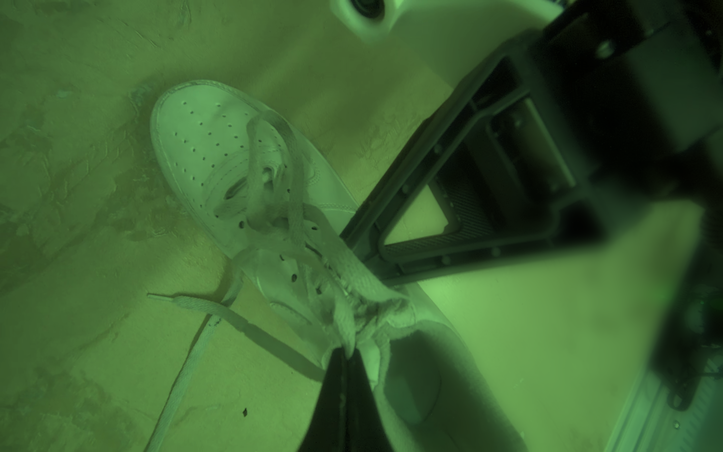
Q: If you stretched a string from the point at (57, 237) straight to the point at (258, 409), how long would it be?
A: 184 millimetres
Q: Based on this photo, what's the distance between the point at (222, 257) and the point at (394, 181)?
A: 166 millimetres
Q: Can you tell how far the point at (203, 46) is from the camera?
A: 203 millimetres
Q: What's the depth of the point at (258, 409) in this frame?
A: 198 millimetres
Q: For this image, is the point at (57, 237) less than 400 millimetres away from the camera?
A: yes
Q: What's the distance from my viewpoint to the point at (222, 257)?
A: 198 millimetres
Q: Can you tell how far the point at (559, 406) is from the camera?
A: 270 millimetres
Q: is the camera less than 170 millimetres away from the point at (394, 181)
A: yes
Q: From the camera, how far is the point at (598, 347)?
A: 288 millimetres
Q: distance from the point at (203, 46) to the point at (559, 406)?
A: 472 millimetres
